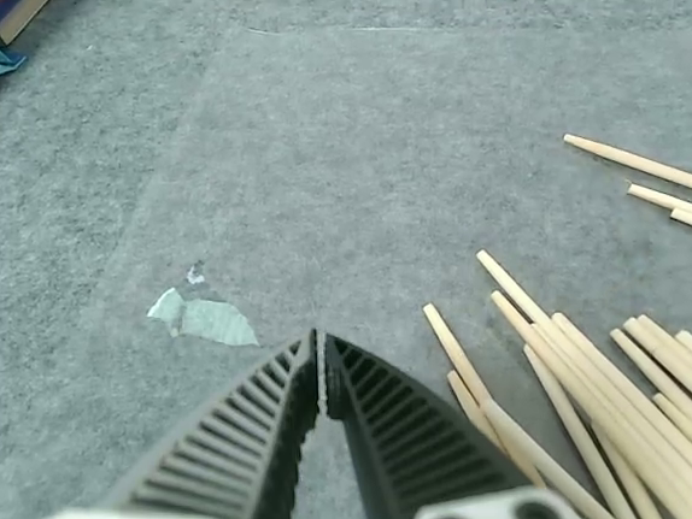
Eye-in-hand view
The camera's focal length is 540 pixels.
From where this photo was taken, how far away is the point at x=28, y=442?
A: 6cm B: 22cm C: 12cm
B

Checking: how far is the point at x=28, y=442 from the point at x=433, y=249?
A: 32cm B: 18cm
B

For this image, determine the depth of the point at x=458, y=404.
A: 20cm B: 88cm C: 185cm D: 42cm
A

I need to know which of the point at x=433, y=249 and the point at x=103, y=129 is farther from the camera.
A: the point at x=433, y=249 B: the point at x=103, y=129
B

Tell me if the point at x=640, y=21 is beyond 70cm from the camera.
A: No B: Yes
A

